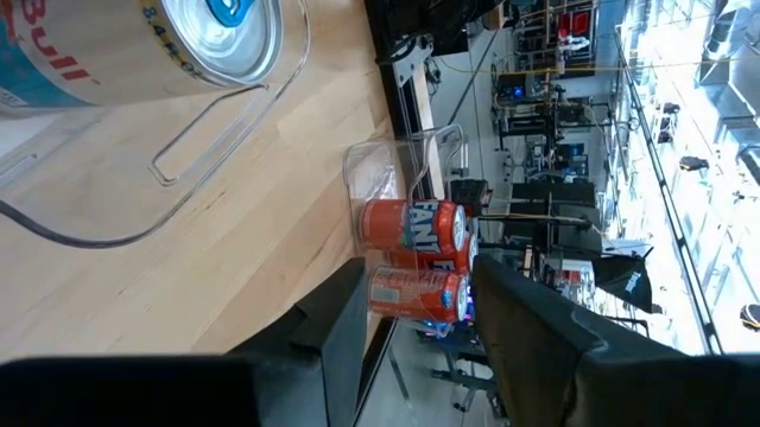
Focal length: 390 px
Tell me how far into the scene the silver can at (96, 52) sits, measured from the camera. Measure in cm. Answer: Looks like 12.4 centimetres.
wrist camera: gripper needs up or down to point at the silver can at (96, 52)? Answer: Shift up.
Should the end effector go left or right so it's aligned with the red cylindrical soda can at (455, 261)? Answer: The red cylindrical soda can at (455, 261)? right.
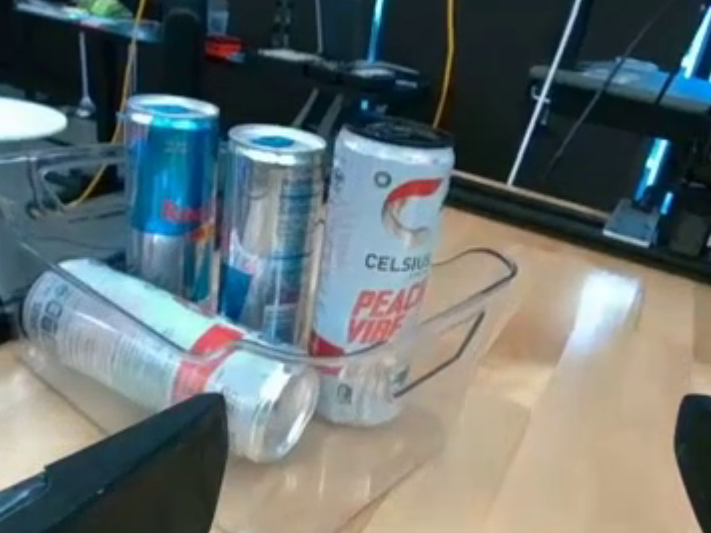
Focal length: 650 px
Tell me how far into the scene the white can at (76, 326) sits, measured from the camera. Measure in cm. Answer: Looks like 32.9 centimetres.
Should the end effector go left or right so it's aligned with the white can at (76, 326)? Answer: The white can at (76, 326)? left.
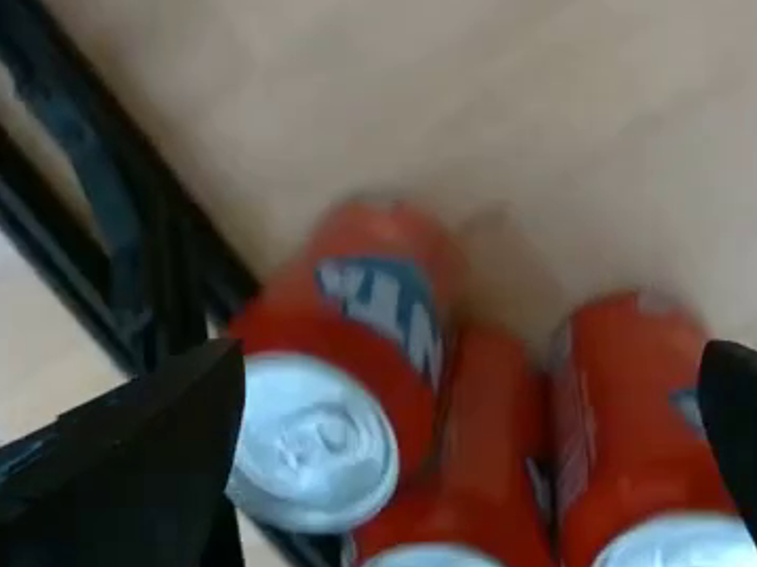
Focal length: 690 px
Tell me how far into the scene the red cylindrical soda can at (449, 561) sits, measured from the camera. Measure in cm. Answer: Looks like 19.2 centimetres.
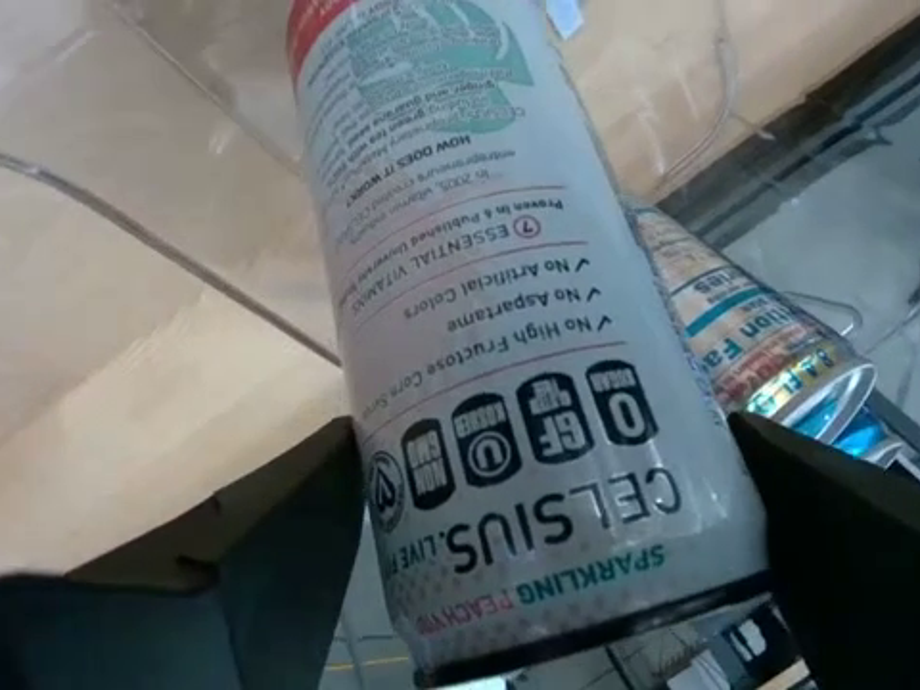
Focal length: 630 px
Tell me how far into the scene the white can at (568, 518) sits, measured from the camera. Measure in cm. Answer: Looks like 8.0 centimetres.
